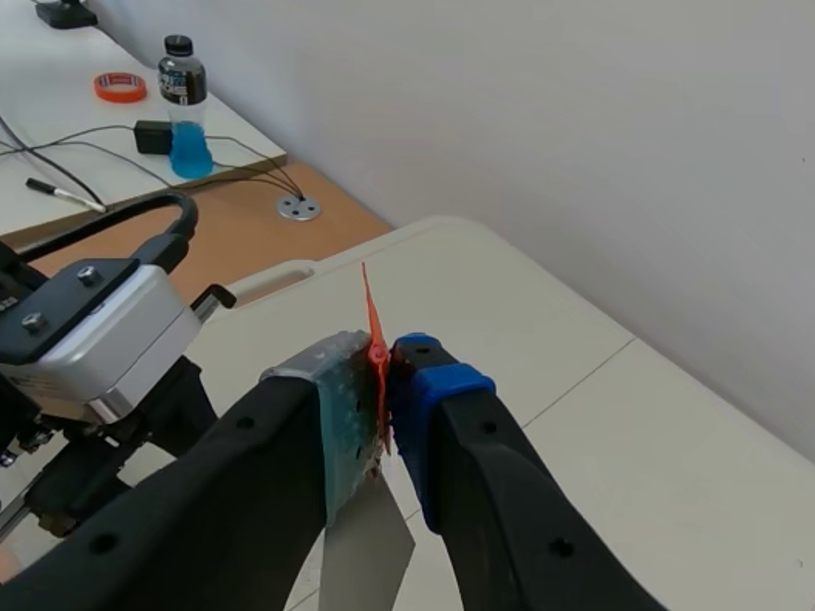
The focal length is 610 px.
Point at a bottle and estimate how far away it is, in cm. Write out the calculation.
Pixel: (181, 70)
Edges: (178, 35), (190, 179)
Span in the image = √((190 − 178)² + (179 − 35)²) = 144 px
True span ≈ 22.7 cm
Distance = focal length × true span / span in the image = 610 × 22.7 / 144 = 96.2 cm
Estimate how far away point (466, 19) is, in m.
0.761
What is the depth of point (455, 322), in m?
0.598
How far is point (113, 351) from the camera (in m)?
0.163
